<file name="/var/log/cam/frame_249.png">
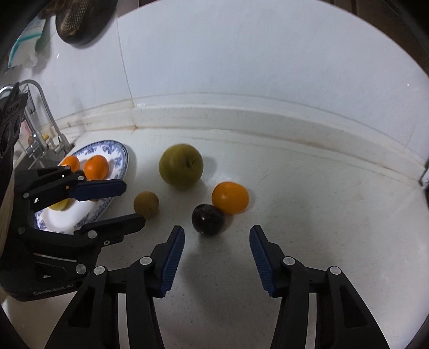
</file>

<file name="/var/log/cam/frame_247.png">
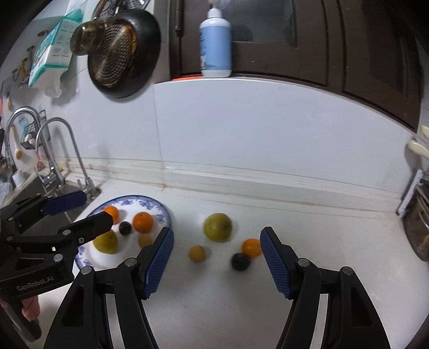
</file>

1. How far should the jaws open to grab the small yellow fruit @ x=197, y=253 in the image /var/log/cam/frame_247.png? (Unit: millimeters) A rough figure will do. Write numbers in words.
Twenty-eight millimetres
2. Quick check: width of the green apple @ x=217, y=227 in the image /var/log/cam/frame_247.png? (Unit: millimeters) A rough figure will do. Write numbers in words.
Forty-eight millimetres
